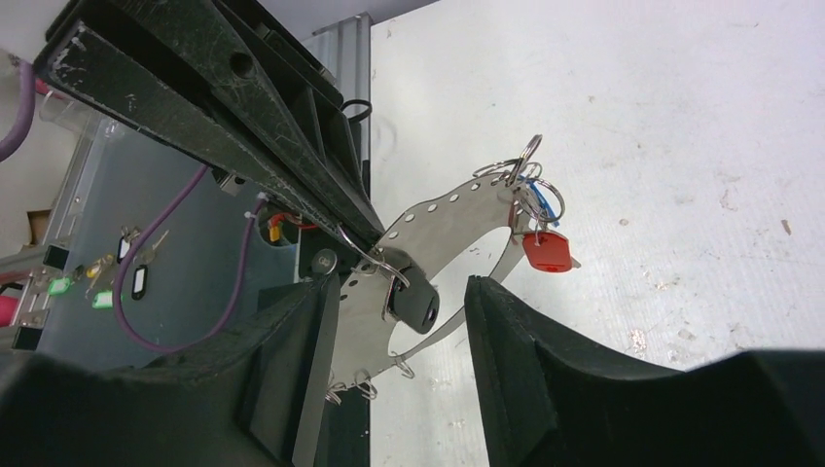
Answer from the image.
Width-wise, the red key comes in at 2.1 cm.
